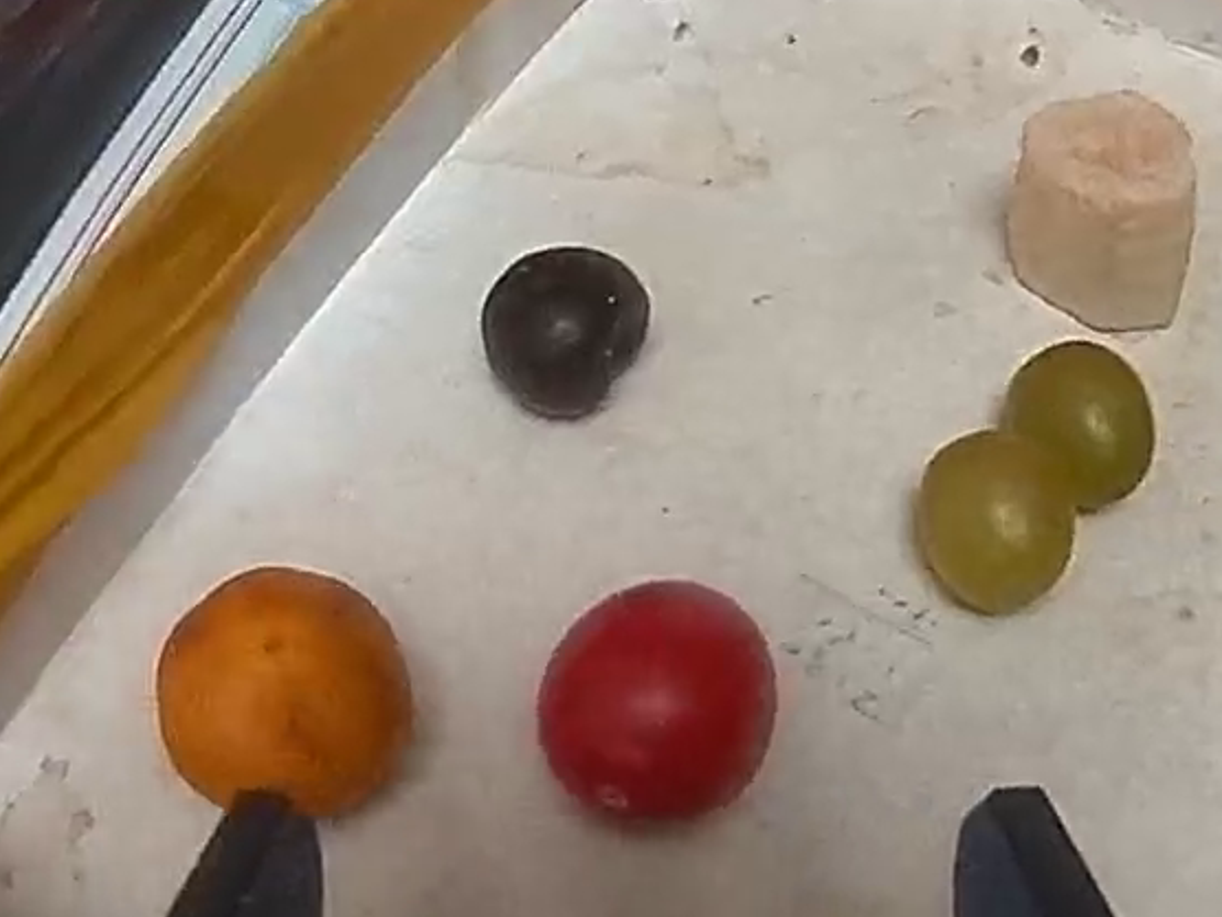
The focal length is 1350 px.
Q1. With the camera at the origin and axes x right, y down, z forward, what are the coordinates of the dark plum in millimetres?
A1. (-9, -21, 201)

